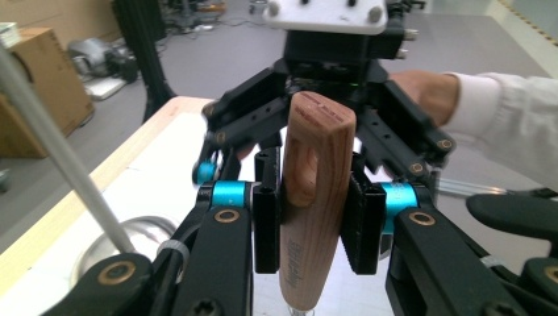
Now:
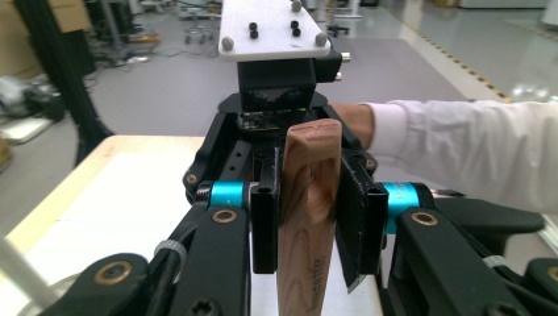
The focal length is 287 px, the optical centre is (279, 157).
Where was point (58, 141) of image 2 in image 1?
[131, 100]
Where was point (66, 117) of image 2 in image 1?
[139, 79]
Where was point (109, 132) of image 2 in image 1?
[174, 94]
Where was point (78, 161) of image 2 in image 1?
[145, 118]
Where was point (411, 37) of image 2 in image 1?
[501, 14]
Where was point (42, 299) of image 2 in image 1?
[113, 234]
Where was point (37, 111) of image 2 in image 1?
[115, 71]
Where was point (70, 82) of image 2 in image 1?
[144, 46]
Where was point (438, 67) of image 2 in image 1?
[532, 50]
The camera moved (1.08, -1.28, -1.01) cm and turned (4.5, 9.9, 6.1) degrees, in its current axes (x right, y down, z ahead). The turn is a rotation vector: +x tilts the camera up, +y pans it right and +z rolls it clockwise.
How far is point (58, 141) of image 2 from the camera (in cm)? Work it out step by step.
Same point in image 1: (131, 100)
Lens distortion: small
Without the rotation = (131, 100) rotated by (-4.5, -9.9, -6.1) degrees = (59, 138)
Parallax in y = 138 - 141 = -3 px, too small to triangulate
Estimated depth ≈ 178.6 cm
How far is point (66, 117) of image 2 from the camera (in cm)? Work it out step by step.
Same point in image 1: (139, 79)
Lens distortion: small
Without the rotation = (139, 79) rotated by (-4.5, -9.9, -6.1) degrees = (67, 115)
Parallax in y = 115 - 117 = -2 px, too small to triangulate
Estimated depth ≈ 201.5 cm
